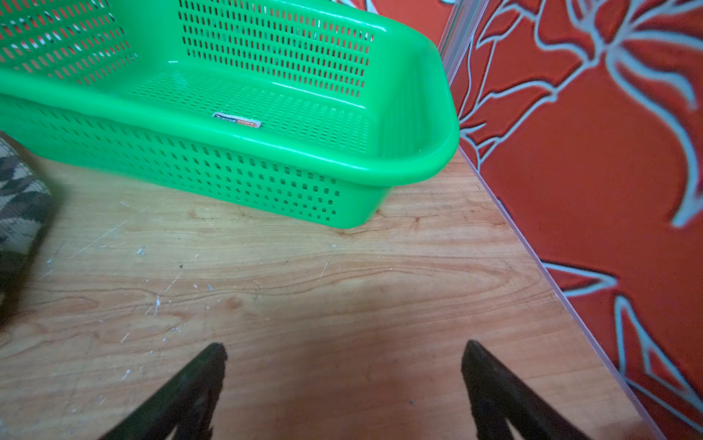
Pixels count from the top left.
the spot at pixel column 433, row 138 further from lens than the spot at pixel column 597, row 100 no
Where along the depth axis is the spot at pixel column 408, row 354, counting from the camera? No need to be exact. 164mm
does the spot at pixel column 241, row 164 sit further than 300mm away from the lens no
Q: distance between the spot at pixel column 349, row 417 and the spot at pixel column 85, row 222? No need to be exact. 223mm
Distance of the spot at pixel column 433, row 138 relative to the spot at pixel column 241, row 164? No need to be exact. 128mm
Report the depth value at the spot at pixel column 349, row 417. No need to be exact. 137mm
